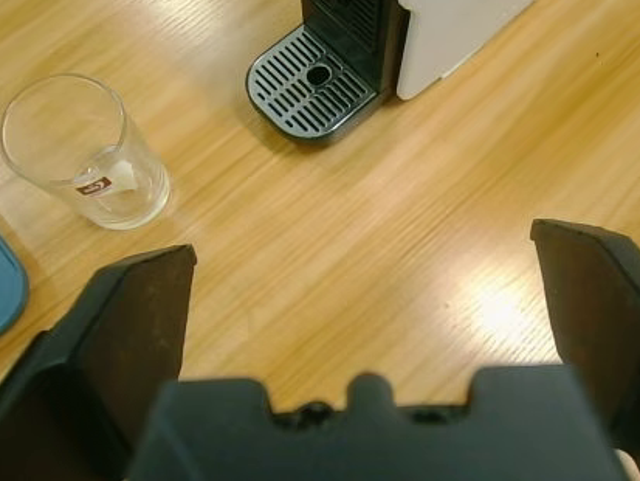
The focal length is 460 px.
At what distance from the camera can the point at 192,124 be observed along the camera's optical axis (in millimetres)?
380

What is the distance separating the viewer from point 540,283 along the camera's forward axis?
33.2cm

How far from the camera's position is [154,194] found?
13.19 inches

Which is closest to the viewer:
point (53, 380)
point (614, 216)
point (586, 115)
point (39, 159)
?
point (53, 380)

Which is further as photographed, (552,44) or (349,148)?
(552,44)

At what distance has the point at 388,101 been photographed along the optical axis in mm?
384

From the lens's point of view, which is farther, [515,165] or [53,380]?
[515,165]

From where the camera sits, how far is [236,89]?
0.390 meters

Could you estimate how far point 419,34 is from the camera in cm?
30.5

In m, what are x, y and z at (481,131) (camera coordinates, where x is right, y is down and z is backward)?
(0.131, -0.089, -0.375)

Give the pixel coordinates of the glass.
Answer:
(89, 173)

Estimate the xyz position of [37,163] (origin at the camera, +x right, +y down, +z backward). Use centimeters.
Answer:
(-18.2, -4.9, -31.9)

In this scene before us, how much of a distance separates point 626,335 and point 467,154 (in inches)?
12.15

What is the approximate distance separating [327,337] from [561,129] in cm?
25.6

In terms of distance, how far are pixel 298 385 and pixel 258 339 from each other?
43mm

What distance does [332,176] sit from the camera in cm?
36.4

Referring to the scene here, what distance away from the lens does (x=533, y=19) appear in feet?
1.340

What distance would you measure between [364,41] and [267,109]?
0.084 m
